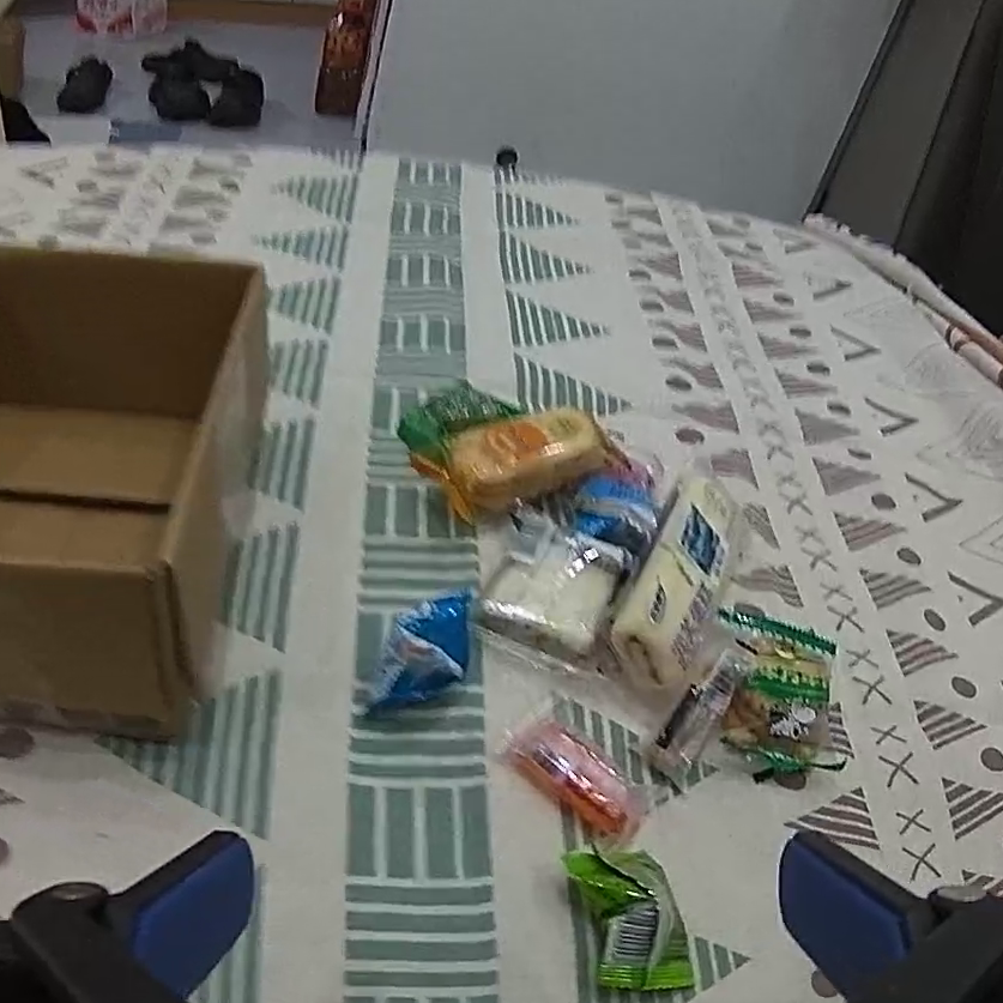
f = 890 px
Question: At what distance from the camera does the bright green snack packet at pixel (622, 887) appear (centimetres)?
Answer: 29 centimetres

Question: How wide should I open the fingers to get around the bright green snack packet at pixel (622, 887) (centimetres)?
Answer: 3 centimetres

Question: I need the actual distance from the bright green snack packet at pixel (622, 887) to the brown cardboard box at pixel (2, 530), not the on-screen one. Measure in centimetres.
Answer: 30 centimetres

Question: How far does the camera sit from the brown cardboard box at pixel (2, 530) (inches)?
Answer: 14 inches

